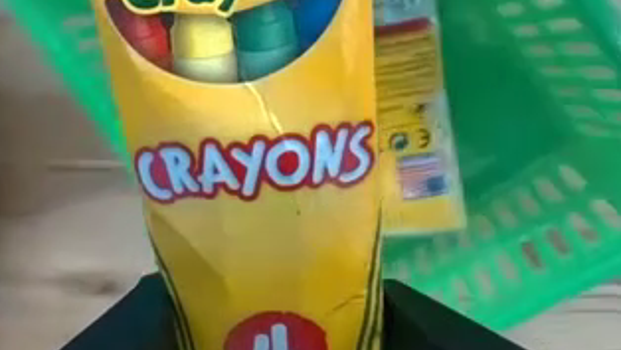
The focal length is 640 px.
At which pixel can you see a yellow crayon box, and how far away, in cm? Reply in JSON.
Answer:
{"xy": [252, 151], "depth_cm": 7.9}

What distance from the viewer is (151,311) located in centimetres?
8.5

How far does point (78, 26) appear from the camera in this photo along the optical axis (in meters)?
0.173

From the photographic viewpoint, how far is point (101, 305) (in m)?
0.247

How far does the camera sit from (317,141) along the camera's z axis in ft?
0.260

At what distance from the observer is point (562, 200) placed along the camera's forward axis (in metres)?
0.192

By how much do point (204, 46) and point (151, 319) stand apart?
36 millimetres

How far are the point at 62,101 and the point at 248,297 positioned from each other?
16.8cm

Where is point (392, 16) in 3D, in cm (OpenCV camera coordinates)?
(2.1, -4.3, 18.0)

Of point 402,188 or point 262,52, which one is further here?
point 402,188

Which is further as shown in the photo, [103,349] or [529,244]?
[529,244]

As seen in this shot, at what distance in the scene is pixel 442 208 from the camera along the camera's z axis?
7.75 inches

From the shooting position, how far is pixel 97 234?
0.238 metres

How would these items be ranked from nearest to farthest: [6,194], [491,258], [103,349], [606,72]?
[103,349] → [606,72] → [491,258] → [6,194]

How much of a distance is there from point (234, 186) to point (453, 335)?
1.29 inches

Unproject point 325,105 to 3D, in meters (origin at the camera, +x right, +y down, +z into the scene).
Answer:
(0.001, -0.008, 0.078)

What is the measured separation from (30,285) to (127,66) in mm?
204

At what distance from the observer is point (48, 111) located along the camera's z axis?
0.227m
